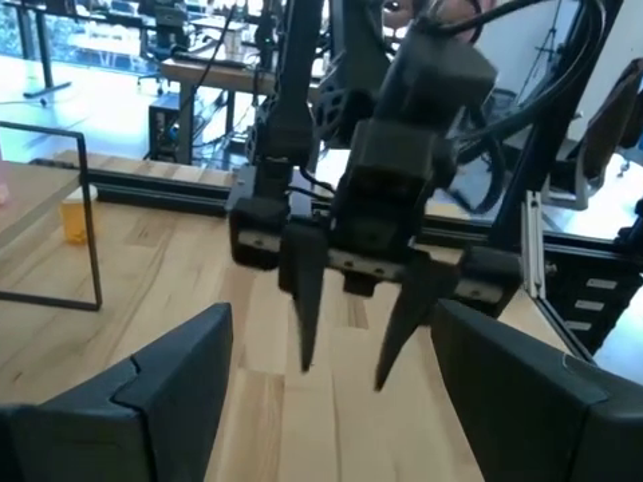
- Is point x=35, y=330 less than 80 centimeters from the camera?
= Yes.
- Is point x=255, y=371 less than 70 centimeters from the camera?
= Yes.
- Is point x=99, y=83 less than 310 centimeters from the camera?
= No.
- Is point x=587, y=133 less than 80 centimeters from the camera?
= No.
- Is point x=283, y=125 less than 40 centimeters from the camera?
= No.
